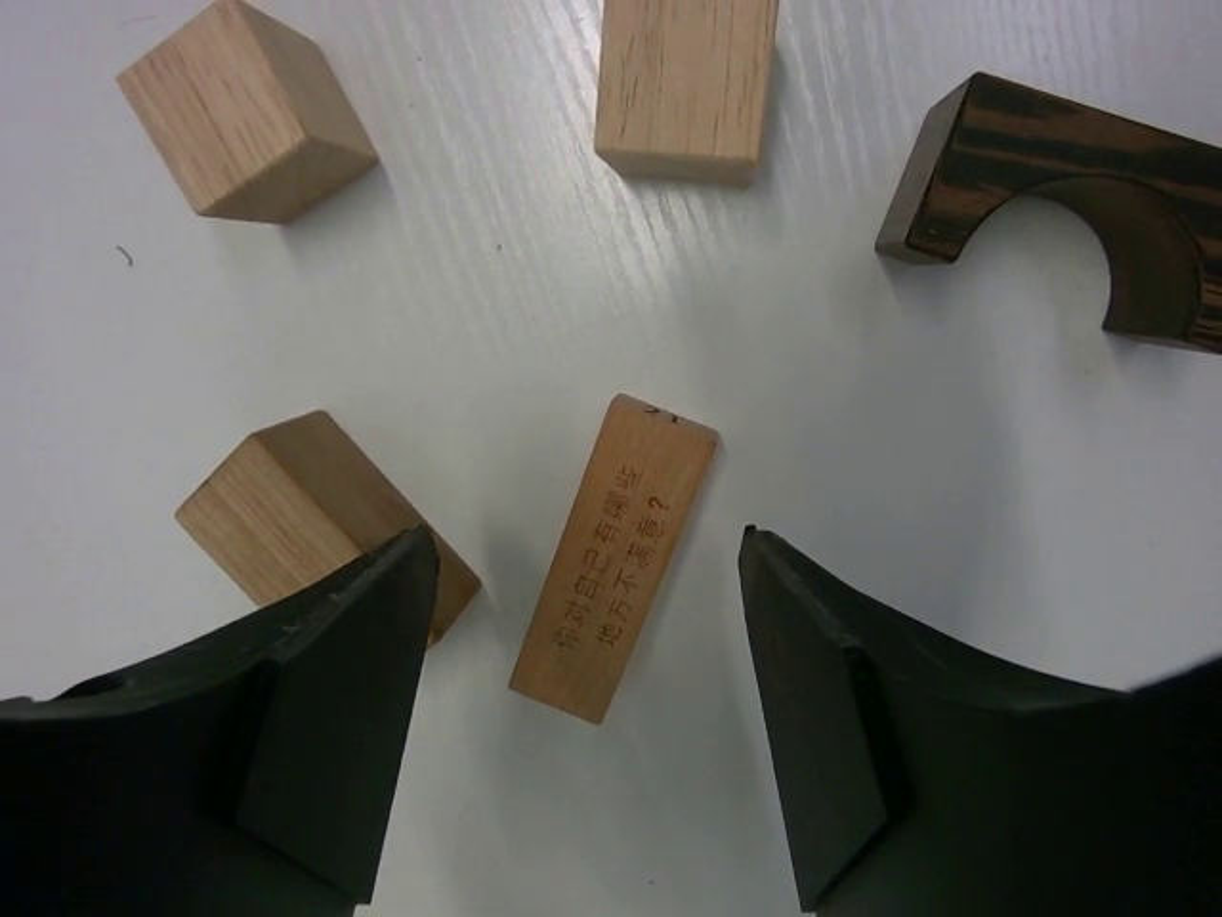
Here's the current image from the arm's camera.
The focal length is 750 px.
**If my eyes are on the dark arch and I'm where the camera is, should I glance right or left to spot the printed brick @ x=615, y=558?**
Left.

**Which side of the tilted cube @ x=243, y=109, right or left, should a spoon go if it must sit between the tilted cube @ x=243, y=109 and the dark arch in the picture?**
Right.

**Which way, left or right in the camera's view, would the tilted cube @ x=243, y=109 move if kicked on the side turned toward the printed brick @ x=615, y=558?**
Left.

**For someone behind the camera facing the same way, is the tan block @ x=306, y=512 on their left-hand side?**
Yes.

